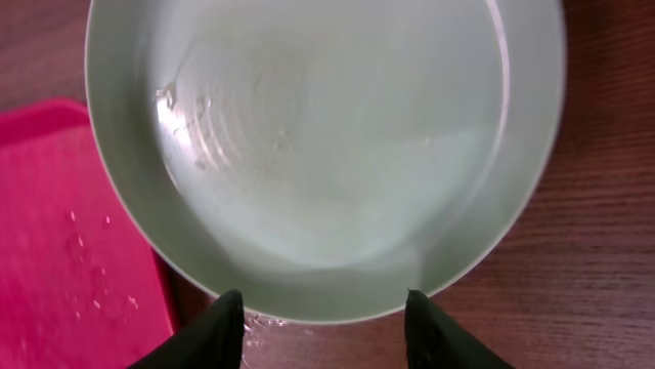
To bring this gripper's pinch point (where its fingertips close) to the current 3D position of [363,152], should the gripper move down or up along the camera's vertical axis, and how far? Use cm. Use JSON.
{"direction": "up", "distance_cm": 4.9}

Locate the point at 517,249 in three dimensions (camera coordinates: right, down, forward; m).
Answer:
(0.080, 0.028, 0.137)

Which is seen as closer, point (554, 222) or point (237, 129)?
point (554, 222)

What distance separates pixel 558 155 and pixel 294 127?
11.0cm

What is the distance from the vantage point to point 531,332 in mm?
141

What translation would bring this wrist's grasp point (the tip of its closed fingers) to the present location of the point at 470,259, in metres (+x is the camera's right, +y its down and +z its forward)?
(0.056, -0.005, 0.033)

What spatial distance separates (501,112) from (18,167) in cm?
29.3

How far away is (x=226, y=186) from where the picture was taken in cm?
17.4

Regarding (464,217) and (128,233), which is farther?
(128,233)

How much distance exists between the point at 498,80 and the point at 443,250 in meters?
0.071

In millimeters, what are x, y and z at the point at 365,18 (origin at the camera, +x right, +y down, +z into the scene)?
(17, -69, 139)

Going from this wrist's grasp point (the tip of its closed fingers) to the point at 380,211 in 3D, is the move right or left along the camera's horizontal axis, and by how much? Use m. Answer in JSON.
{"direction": "right", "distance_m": 0.025}

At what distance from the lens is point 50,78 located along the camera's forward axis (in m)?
0.203

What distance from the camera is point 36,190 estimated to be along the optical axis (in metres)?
0.222

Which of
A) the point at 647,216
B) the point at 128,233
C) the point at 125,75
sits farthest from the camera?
the point at 128,233

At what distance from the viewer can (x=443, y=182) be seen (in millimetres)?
139

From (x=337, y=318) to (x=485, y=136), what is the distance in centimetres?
9.8

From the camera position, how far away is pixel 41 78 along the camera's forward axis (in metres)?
0.206

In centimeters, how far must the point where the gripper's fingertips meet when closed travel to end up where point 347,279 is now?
6.6

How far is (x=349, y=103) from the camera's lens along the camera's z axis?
0.484 ft

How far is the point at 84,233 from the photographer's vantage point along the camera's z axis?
215mm

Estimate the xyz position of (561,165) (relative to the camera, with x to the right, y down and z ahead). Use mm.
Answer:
(92, -7, 127)

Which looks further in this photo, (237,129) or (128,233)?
(128,233)

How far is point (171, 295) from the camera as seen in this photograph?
7.61 inches

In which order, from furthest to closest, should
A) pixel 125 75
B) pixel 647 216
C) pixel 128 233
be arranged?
pixel 128 233, pixel 125 75, pixel 647 216

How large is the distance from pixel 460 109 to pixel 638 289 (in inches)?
3.80

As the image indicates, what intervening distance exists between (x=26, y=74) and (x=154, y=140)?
0.384ft
